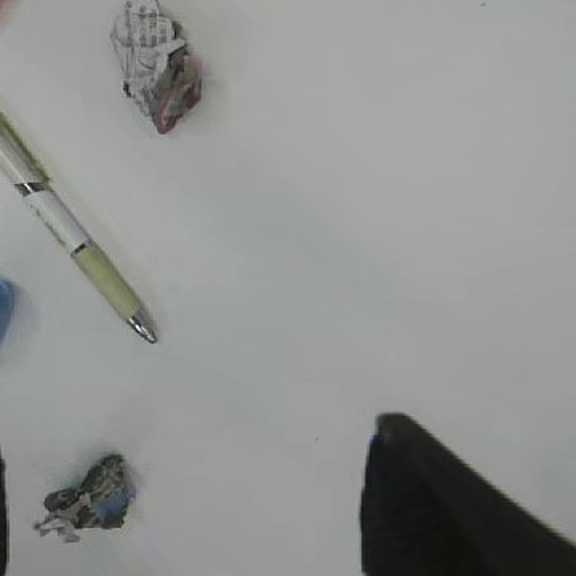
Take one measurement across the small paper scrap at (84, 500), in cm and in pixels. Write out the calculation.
Real span ≈ 2.6 cm
Opposite edges: (72, 483), (106, 530)
Span in pixels = √((106 − 72)² + (530 − 483)²) = 58 px
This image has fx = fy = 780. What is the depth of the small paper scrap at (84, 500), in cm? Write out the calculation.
Distance from the camera = focal length × real span ÷ span in pixels = 780 × 2.6 ÷ 58 = 35.0 cm
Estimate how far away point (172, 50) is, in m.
0.35
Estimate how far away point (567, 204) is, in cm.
34.4
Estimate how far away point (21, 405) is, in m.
0.37
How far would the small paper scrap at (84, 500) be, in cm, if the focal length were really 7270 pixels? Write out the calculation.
Distance from the camera = focal length × real span ÷ span in pixels = 7270 × 2.6 ÷ 58 = 325.9 cm
